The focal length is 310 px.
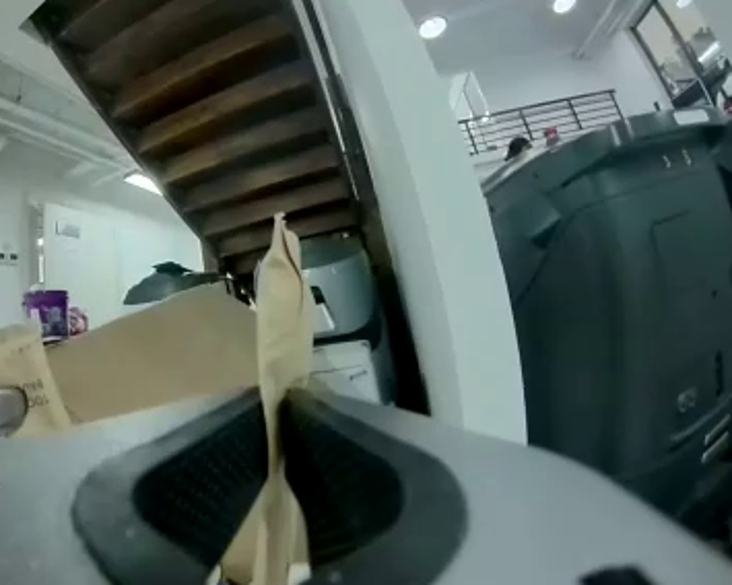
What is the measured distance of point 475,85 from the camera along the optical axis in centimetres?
556.7

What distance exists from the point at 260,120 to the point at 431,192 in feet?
5.033

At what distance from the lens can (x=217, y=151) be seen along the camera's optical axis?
158.9cm

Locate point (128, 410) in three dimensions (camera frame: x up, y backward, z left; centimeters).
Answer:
(-14.9, -28.7, 25.9)

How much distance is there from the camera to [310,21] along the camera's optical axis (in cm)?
129.3

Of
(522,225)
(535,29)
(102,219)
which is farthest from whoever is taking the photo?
(535,29)

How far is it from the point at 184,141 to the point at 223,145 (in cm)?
24.6

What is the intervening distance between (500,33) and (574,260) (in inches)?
260.91

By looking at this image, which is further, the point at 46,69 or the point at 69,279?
the point at 69,279

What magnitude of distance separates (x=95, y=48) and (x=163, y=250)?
2578 mm

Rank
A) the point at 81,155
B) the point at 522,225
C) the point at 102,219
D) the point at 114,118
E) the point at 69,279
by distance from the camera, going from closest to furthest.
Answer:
the point at 522,225, the point at 114,118, the point at 81,155, the point at 69,279, the point at 102,219

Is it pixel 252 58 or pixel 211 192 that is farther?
pixel 211 192

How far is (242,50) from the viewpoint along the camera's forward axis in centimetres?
111.5

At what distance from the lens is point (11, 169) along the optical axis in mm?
1308

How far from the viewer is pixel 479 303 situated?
0.451 metres

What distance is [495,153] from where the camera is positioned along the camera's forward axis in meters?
5.854

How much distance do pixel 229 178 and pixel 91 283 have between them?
1767 millimetres

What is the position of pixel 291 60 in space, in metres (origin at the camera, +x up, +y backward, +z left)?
(1.184, -1.293, 0.328)

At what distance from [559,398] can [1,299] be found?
3054 mm

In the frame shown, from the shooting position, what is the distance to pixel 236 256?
93.82 inches

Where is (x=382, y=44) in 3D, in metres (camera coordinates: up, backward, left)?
(0.419, -0.442, -0.050)

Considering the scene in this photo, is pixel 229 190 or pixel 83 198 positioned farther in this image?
pixel 83 198

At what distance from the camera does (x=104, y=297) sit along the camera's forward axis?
2.273m
